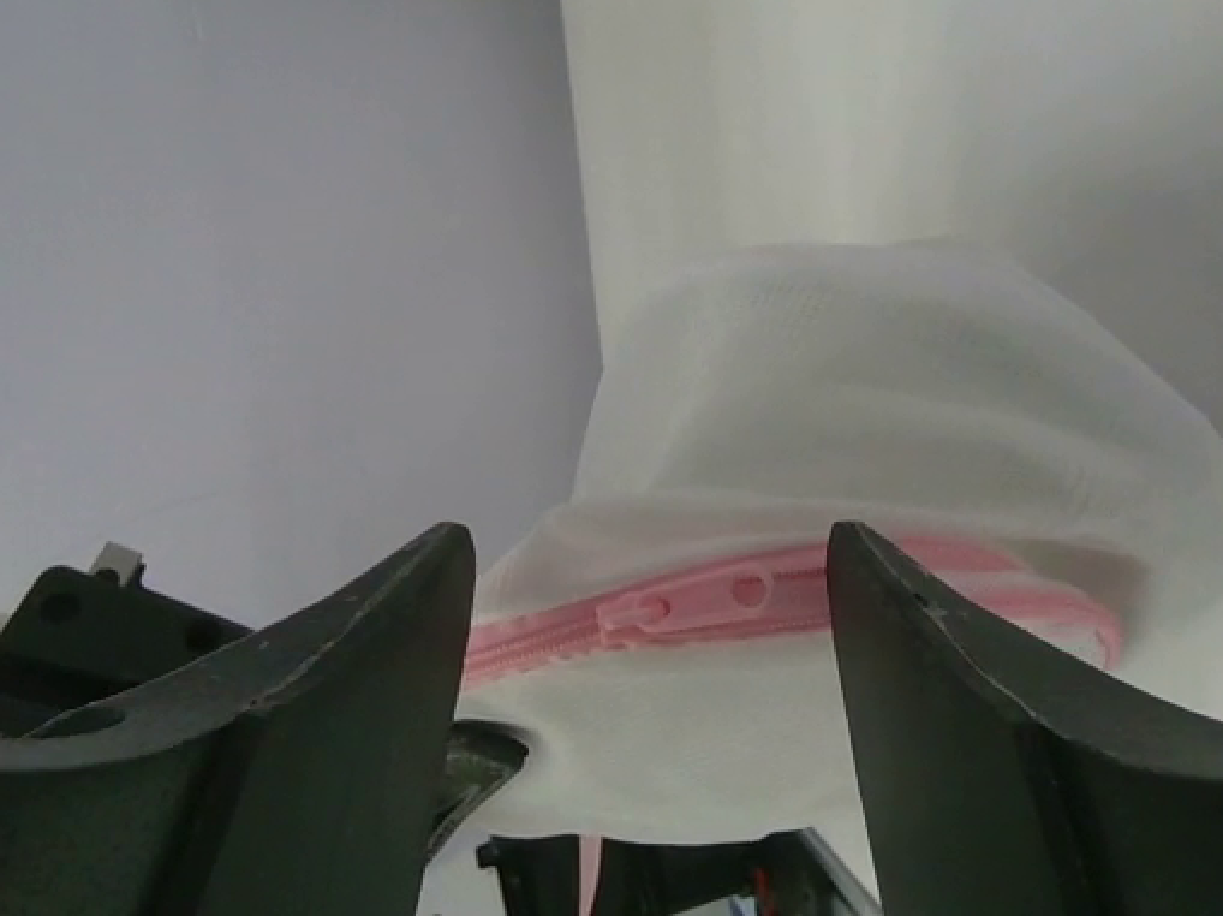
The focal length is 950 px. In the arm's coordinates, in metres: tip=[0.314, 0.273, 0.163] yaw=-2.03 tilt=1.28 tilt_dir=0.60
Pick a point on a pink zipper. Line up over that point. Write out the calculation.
Pink zipper: at (765, 595)
Where the gripper would land: (751, 520)
Gap right in the picture ≈ 0.009 m
Gap up in the picture ≈ -0.008 m
Picture right, in the arm's axes = (cos(yaw), sin(yaw)) = (cos(-2.03), sin(-2.03)) = (-0.443, -0.896)
Picture up, in the arm's axes = (-sin(yaw), cos(yaw)) = (0.896, -0.443)
Move = gap right × picture right + gap up × picture up = 0.009 × (-0.443, -0.896) + (-0.008) × (0.896, -0.443) = (-0.011, -0.005) m
Goal = tip + move = (0.314, 0.273) + (-0.011, -0.005) = (0.303, 0.268) m
Length of the move = √((-0.011)² + (-0.005)²) = 0.012 m
Lined up to begin with (within 0.02 m)? 0.012 < 0.02, so yes
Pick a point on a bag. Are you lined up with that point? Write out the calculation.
Bag: at (916, 390)
Where the gripper would land: (751, 520)
Gap right in the picture ≈ -0.015 m, ignoring height (the point only appears right of the landing spot because of the viewpoint)
Gap up in the picture ≈ 0.013 m
Picture right, in the arm's axes = (cos(yaw), sin(yaw)) = (cos(-2.03), sin(-2.03)) = (-0.443, -0.896)
Picture up, in the arm's axes = (-sin(yaw), cos(yaw)) = (0.896, -0.443)
Move = gap right × picture right + gap up × picture up = -0.015 × (-0.443, -0.896) + 0.013 × (0.896, -0.443) = (0.018, 0.008) m
Goal = tip + move = (0.314, 0.273) + (0.018, 0.008) = (0.332, 0.281) m
Length of the move = √(0.018² + 0.008²) = 0.01970 m
Lined up (within 0.02 m)? 0.01970 < 0.02, so yes
